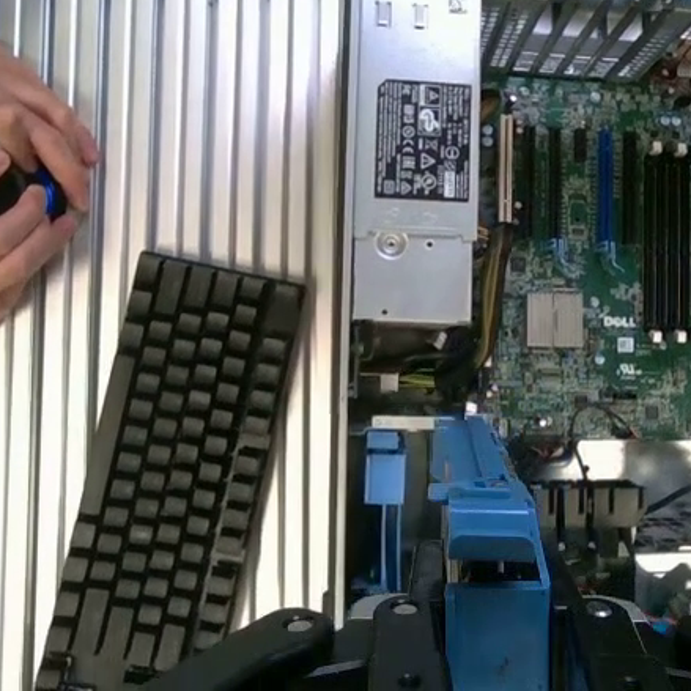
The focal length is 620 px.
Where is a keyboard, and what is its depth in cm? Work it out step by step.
Location: (172, 469)
Edges: (88, 468), (255, 508)
Size in the image = sqrt((255 - 88)^2 + (508 - 468)^2) = 172 px
True size: about 12.2 cm
Distance from the camera = focal length * true size / size in the image = 620 * 12.2 / 172 = 44.0 cm
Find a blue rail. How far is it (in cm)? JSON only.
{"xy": [490, 564], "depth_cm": 12.6}
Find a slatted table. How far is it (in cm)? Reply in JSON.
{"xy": [233, 92], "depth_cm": 49.0}
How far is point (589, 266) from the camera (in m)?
0.49
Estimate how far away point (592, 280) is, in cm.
49.1
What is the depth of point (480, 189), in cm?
48.2
